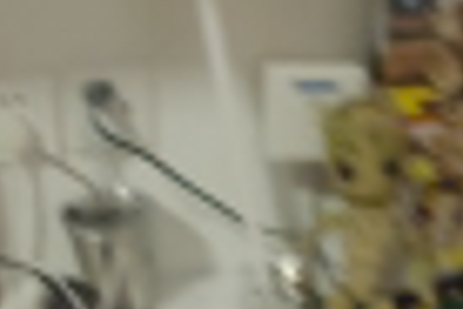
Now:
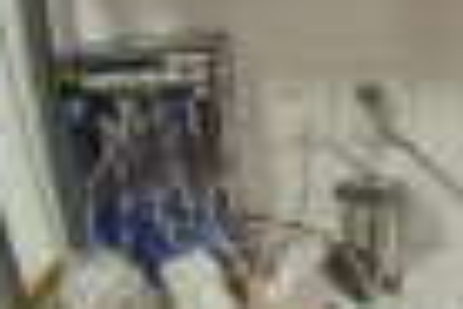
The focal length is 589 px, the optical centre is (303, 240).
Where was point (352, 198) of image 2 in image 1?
[84, 222]
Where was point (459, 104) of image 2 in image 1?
[211, 96]
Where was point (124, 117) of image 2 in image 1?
out of view
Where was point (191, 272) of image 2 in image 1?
out of view
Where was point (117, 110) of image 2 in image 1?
out of view
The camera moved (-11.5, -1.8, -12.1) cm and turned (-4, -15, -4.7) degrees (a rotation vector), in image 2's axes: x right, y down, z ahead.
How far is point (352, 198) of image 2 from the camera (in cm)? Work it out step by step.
Same point in image 1: (84, 222)
Lens distortion: too large to triangulate
Depth ≈ 65.4 cm
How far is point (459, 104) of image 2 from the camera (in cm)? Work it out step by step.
Same point in image 1: (211, 96)
Lens distortion: too large to triangulate
Depth ≈ 66.1 cm
